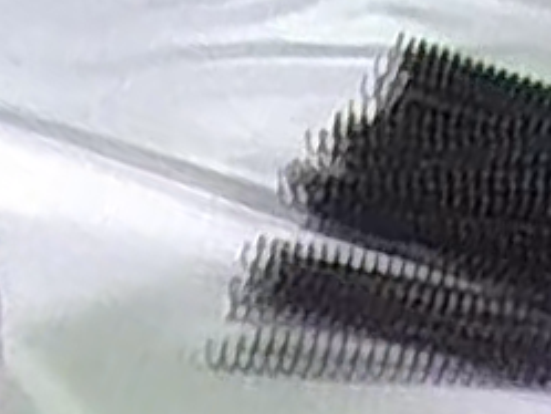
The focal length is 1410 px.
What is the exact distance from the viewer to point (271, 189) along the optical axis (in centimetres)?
68.9

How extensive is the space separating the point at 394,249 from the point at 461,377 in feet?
0.271

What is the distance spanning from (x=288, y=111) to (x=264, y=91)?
37mm

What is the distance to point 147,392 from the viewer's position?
0.595 meters

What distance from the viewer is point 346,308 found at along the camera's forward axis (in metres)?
0.617

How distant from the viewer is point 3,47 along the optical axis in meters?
0.844

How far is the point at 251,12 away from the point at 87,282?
268mm

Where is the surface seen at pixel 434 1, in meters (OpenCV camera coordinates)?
(0.099, -0.128, 0.881)

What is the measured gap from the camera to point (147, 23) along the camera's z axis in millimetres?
855

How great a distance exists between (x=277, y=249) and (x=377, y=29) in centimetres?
24.2

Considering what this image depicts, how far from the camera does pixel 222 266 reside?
2.144 feet

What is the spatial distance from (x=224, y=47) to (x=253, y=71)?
0.030 meters

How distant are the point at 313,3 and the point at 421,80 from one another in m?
0.201

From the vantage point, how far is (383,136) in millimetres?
666

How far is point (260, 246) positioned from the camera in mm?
646

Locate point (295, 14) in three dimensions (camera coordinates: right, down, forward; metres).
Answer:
(0.013, -0.115, 0.863)

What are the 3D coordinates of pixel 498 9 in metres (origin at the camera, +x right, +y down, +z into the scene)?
(0.139, -0.123, 0.879)

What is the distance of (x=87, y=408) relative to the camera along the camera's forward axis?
588mm
